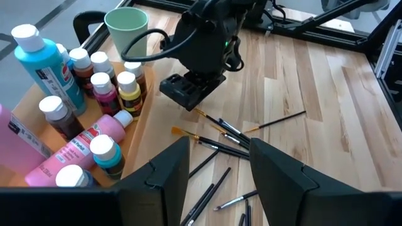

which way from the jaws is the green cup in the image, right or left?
left
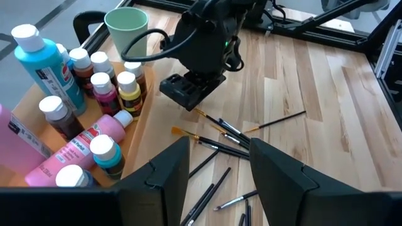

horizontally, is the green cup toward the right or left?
left
